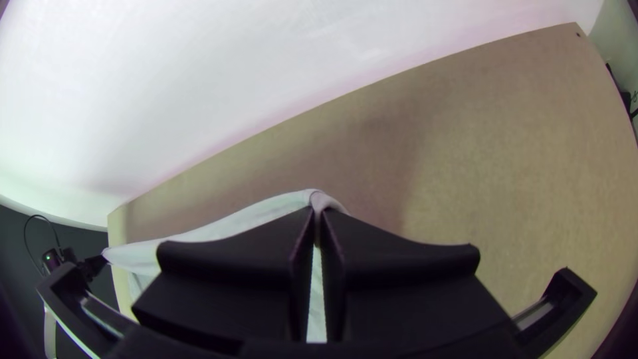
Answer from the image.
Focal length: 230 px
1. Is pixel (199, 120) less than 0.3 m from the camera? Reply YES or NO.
YES
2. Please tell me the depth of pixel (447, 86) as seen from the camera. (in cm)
16.7 cm
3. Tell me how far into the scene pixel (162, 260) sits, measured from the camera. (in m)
0.035 m
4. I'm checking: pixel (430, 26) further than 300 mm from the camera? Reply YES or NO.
NO
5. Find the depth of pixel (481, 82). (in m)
0.153 m
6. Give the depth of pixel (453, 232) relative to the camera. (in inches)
5.5 in
